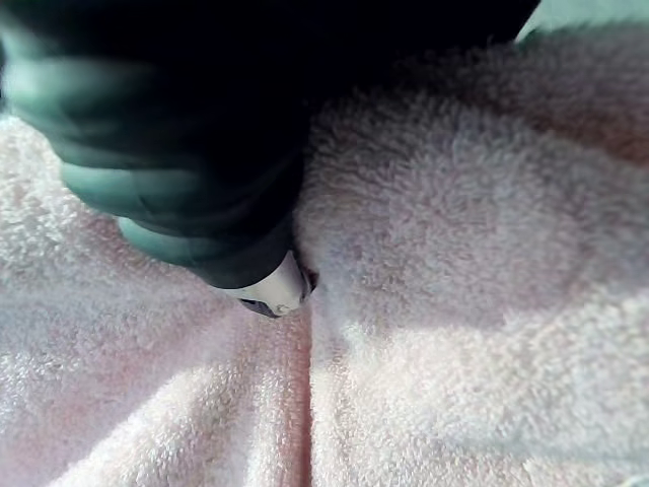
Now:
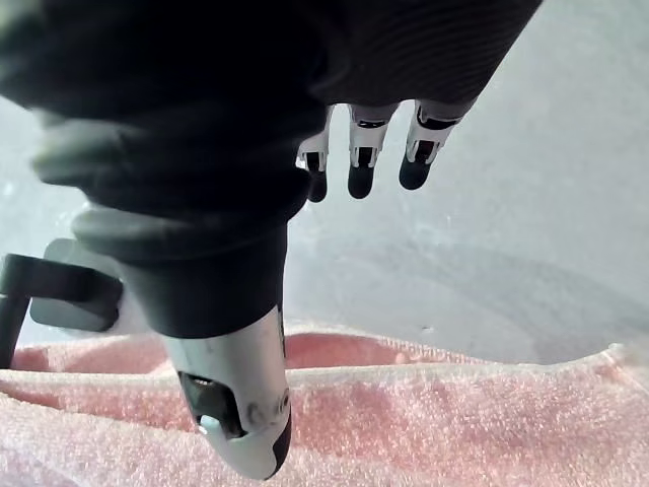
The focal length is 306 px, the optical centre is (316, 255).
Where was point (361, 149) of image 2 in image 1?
moved
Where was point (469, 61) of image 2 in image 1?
on the gripper
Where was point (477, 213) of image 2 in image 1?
out of view
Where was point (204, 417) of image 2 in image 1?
moved
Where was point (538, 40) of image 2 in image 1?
out of view
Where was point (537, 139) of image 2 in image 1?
out of view
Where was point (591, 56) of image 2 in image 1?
out of view
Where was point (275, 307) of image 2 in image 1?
on the gripper
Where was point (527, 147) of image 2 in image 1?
out of view
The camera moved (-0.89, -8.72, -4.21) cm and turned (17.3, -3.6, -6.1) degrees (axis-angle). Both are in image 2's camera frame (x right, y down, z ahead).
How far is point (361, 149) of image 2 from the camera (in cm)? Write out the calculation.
Match in image 1: it moved, so can't triangulate
Depth by eye ≈ 15.5 cm
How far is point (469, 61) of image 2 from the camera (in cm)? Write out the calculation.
Match in image 1: it moves with the camera, so can't triangulate
Depth by eye ≈ 6.8 cm
